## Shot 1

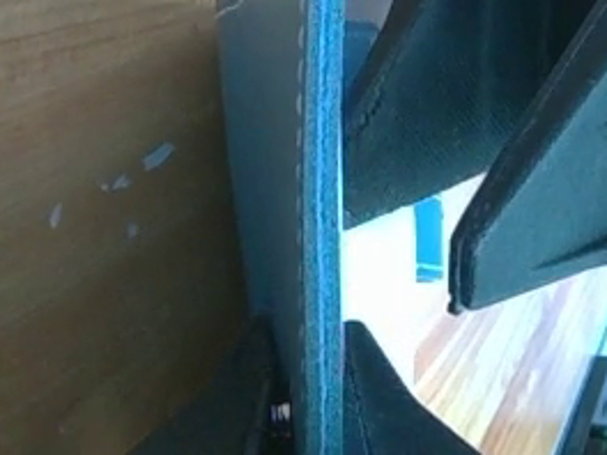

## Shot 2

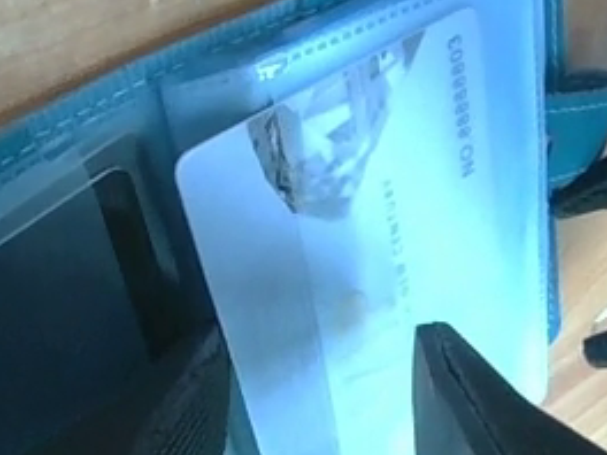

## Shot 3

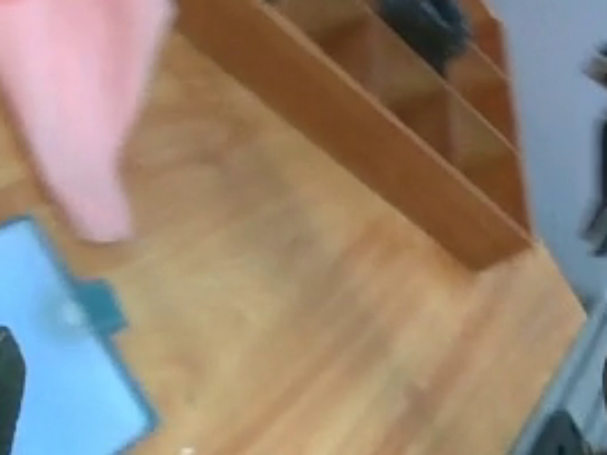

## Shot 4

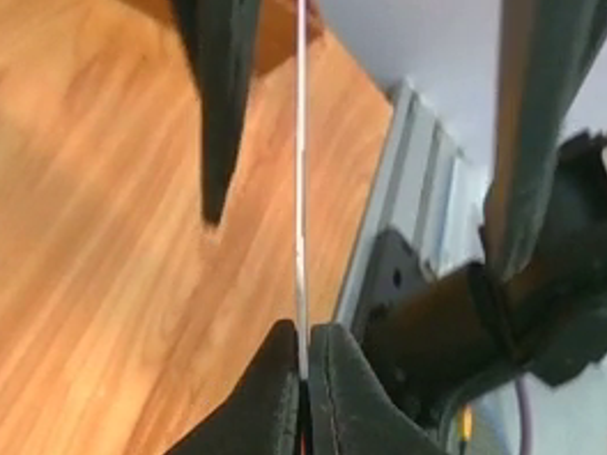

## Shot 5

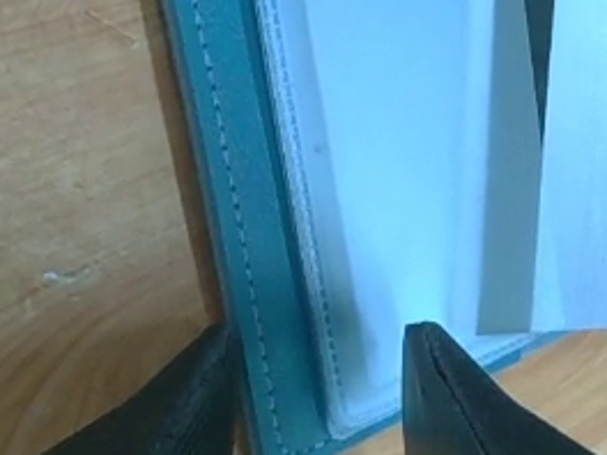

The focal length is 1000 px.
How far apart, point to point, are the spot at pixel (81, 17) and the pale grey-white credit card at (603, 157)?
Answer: approximately 9.8cm
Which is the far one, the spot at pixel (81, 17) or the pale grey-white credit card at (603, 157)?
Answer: the pale grey-white credit card at (603, 157)
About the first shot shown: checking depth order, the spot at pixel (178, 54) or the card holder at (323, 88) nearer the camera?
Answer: the card holder at (323, 88)
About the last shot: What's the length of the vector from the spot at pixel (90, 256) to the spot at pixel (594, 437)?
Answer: approximately 11.7cm
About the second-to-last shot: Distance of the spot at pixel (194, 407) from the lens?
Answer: approximately 37.5cm
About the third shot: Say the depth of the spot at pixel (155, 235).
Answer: approximately 47.2cm
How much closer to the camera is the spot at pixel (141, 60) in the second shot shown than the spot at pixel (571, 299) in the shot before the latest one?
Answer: 29.2cm
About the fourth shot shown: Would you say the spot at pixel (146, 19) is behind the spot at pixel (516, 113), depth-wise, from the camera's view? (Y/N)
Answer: Y
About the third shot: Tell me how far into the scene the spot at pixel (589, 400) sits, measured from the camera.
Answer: approximately 76.7cm
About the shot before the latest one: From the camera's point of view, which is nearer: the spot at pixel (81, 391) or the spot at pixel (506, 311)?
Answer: the spot at pixel (81, 391)
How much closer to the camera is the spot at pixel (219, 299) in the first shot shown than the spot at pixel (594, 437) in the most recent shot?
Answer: 3.1cm
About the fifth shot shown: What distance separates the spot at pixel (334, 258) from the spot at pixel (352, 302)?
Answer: approximately 0.8cm
